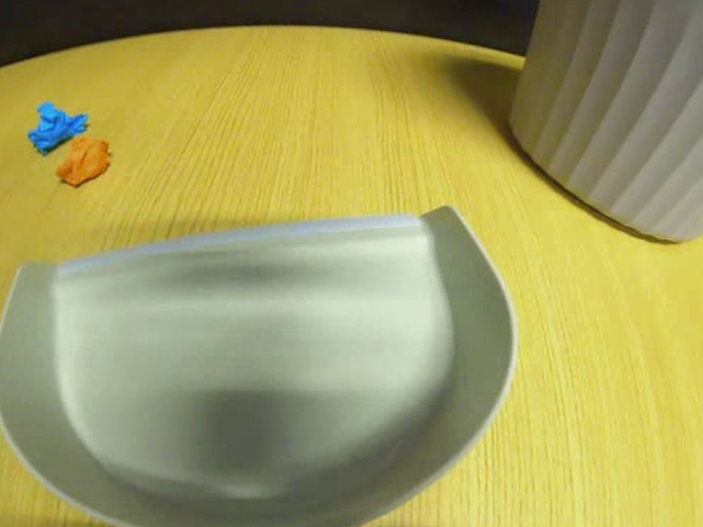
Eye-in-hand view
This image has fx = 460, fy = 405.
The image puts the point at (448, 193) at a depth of 0.268 m.
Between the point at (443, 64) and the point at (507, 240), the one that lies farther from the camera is the point at (443, 64).
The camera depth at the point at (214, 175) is 0.260 m.
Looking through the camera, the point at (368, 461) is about 0.149 m away.
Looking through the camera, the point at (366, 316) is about 0.190 m away.
